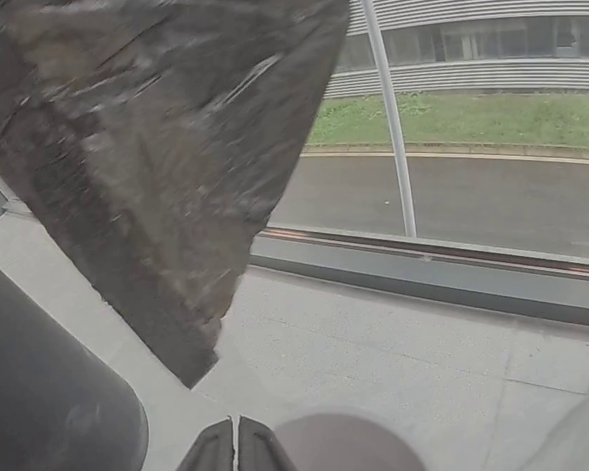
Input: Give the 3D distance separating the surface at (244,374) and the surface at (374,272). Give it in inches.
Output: 12.7
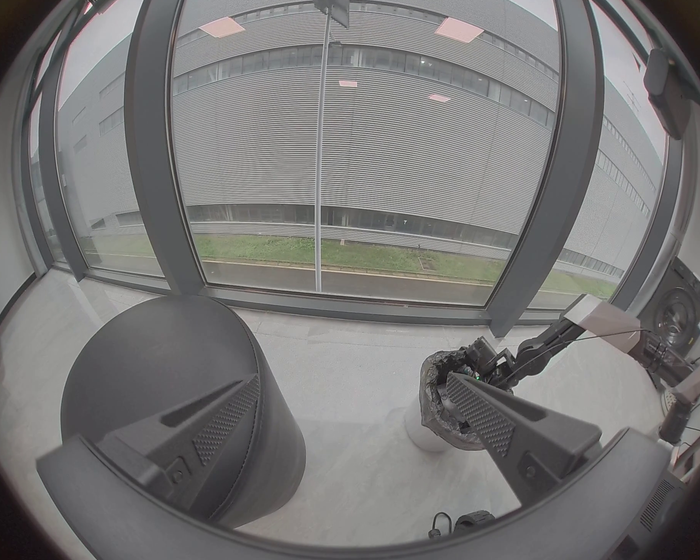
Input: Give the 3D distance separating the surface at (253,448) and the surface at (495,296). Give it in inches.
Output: 41.0
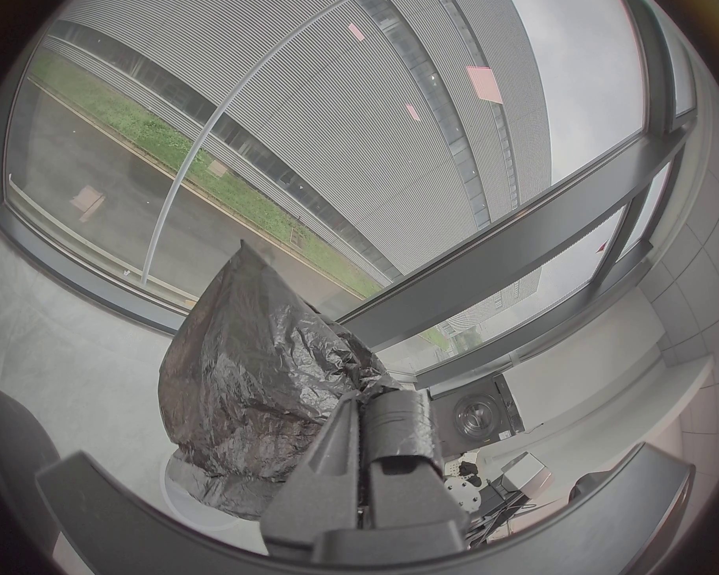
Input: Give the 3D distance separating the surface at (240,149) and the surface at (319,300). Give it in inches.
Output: 20.0
